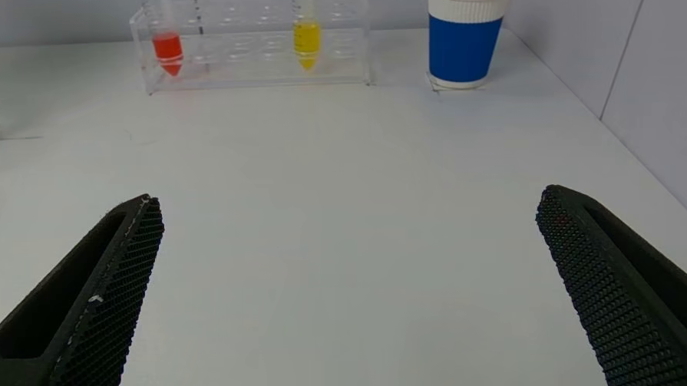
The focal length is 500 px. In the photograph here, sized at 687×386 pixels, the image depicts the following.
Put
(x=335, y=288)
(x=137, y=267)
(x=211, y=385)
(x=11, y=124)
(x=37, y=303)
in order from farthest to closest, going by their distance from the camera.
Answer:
(x=11, y=124)
(x=335, y=288)
(x=211, y=385)
(x=137, y=267)
(x=37, y=303)

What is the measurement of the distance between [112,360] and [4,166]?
403mm

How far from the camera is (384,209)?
355 mm

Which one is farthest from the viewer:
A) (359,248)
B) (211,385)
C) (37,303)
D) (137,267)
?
(359,248)

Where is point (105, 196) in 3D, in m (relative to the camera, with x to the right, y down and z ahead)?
(-0.182, 0.002, 0.371)

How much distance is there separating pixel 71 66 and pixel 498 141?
0.498 metres

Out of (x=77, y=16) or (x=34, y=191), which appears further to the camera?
(x=77, y=16)

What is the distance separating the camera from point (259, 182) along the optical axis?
1.265 feet

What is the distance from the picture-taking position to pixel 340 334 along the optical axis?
26.4cm

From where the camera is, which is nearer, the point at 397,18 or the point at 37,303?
the point at 37,303

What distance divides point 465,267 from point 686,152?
183 mm

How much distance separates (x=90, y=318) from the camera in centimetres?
8.2

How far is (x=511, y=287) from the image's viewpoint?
0.961 feet

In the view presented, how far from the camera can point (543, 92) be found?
0.511 m

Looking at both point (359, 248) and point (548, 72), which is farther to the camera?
point (548, 72)

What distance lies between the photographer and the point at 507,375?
9.61 inches

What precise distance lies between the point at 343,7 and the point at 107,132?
35.9 centimetres

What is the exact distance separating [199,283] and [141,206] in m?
0.191

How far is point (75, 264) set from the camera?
9.4 cm

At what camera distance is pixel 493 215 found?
35.0cm

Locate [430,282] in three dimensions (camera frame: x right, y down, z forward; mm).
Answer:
(51, 53, 296)

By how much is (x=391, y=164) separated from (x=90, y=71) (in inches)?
15.59

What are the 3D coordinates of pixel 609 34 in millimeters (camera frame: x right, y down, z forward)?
(225, -135, 449)
